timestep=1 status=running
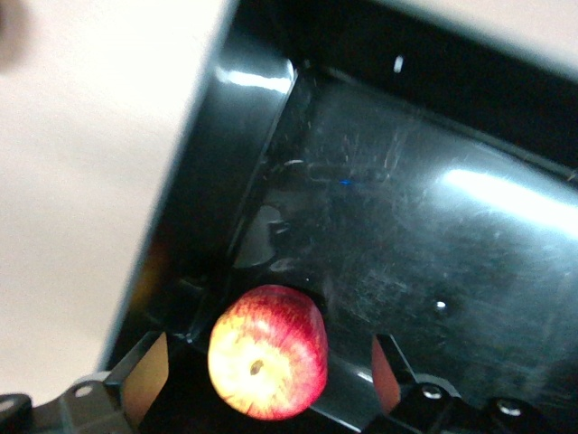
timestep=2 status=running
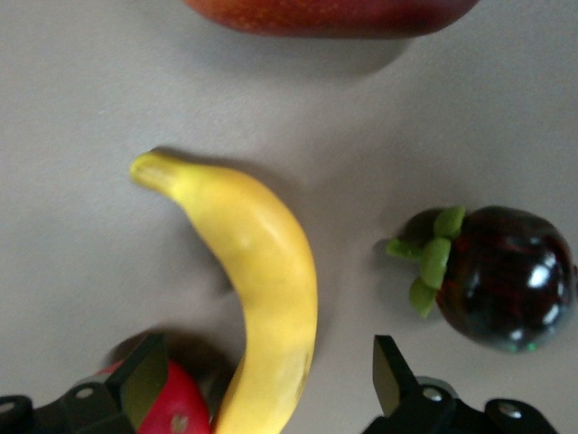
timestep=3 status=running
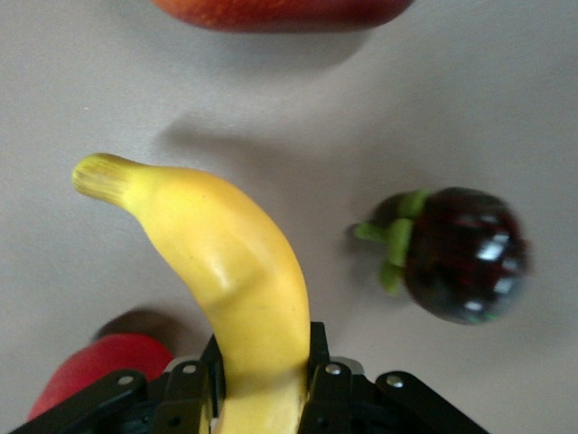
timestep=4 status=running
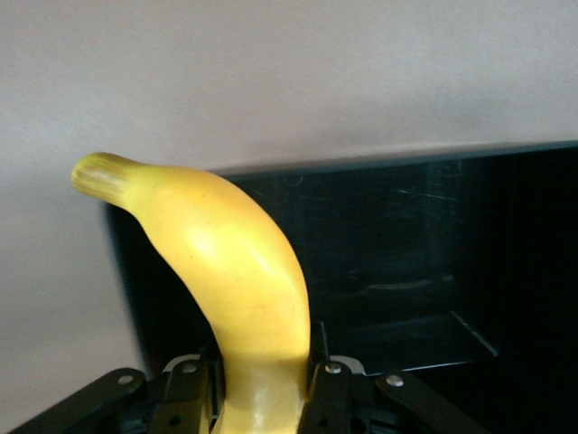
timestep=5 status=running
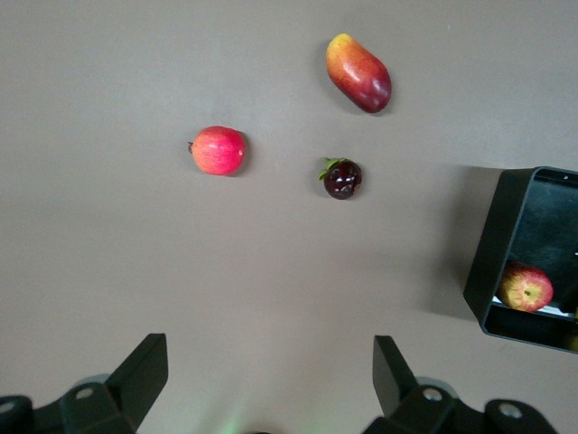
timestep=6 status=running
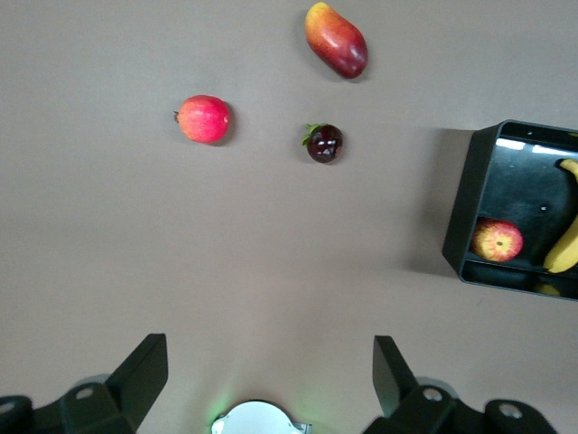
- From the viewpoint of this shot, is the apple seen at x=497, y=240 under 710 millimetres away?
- Yes
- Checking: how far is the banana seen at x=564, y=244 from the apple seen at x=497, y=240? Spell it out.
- One hundred thirty-five millimetres
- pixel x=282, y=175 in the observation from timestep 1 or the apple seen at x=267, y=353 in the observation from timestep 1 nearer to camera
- The apple seen at x=267, y=353 in the observation from timestep 1
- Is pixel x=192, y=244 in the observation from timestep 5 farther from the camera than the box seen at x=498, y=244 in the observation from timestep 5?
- Yes
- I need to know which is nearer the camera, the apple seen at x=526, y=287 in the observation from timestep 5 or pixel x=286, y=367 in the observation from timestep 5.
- The apple seen at x=526, y=287 in the observation from timestep 5
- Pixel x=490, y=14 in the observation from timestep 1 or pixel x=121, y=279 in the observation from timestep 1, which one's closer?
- Pixel x=490, y=14 in the observation from timestep 1
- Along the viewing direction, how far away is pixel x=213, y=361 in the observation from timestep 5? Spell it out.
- Six hundred sixty-nine millimetres
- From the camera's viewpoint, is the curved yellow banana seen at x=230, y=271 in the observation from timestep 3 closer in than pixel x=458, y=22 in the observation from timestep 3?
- Yes
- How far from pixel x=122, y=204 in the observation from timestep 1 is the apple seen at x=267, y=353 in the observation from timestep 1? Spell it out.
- One hundred sixty-two millimetres
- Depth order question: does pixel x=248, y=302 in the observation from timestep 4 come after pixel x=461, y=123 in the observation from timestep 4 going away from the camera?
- No
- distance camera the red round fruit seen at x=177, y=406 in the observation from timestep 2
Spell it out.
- One hundred seventy-one millimetres
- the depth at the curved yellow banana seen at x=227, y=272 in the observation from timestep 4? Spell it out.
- One hundred fourteen millimetres
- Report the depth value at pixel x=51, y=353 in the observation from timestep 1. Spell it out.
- Two hundred ninety-three millimetres
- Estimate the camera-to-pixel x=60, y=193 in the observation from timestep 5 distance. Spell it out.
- Six hundred thirty-one millimetres
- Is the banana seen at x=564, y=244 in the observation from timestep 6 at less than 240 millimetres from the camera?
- No
